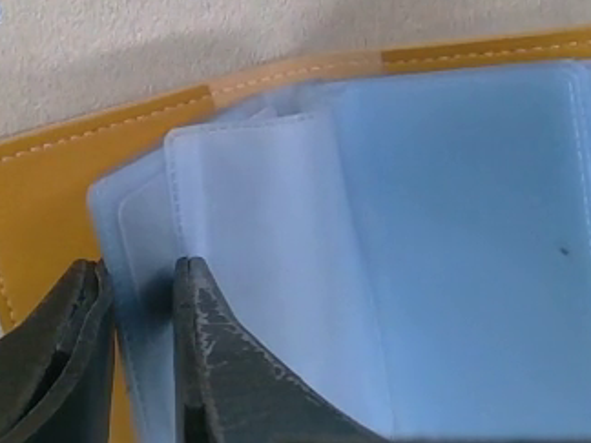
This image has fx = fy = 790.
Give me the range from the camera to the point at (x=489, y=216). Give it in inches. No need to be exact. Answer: roughly 6 inches
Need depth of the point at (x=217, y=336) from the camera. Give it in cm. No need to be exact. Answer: roughly 10 centimetres
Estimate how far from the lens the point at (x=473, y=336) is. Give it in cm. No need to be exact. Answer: roughly 17 centimetres
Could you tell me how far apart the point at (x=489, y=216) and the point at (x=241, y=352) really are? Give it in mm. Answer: roughly 75 millimetres
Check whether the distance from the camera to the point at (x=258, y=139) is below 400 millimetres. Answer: yes
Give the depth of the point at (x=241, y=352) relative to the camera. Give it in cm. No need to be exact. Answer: roughly 10 centimetres
